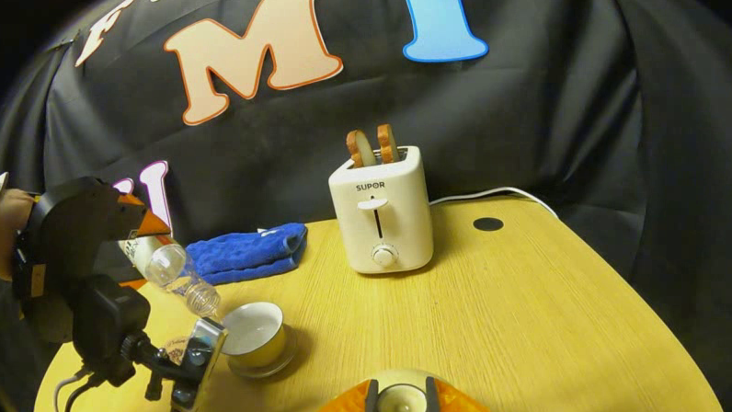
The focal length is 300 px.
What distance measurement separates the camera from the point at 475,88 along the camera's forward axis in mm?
522

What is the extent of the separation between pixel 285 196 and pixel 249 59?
0.381 meters

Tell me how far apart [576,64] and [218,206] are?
92.3cm

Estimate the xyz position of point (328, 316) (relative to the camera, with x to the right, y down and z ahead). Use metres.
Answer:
(-0.050, 0.156, 0.348)

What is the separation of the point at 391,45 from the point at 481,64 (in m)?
0.182

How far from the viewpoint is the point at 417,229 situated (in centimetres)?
38.3

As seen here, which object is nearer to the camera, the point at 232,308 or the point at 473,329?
the point at 473,329

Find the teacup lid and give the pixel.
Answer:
[401, 403]

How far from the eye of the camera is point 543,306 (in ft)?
0.881

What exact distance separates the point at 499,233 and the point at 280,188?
0.491 metres

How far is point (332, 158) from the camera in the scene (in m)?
0.642

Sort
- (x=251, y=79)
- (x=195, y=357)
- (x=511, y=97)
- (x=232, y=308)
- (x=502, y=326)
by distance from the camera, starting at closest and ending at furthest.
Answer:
(x=195, y=357) < (x=502, y=326) < (x=232, y=308) < (x=511, y=97) < (x=251, y=79)

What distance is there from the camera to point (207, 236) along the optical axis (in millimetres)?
751

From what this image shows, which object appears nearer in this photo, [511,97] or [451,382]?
[451,382]

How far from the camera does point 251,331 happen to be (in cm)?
27.5

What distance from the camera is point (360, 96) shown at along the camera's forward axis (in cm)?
57.9

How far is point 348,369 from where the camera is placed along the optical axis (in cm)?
25.1

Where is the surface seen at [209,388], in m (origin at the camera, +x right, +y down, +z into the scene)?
(-0.194, 0.221, 0.244)
